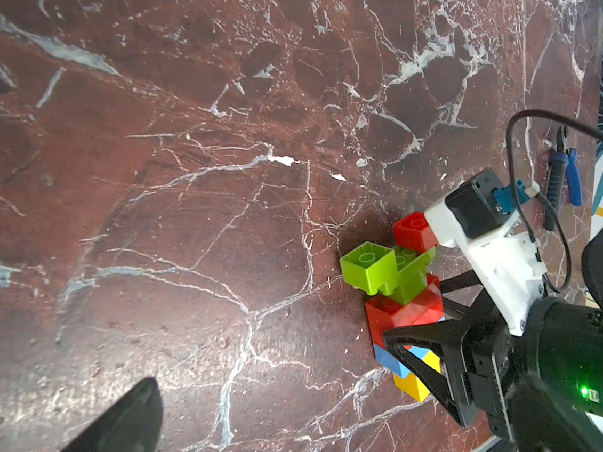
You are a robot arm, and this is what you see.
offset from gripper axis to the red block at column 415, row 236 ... right: 66 mm, down: 85 mm
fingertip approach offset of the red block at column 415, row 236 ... 194 mm
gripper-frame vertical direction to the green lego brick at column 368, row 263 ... down
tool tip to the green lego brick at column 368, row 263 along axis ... 157 mm
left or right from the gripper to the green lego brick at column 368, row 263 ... right
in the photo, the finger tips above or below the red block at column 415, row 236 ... below
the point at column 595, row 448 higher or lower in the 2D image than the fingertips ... lower
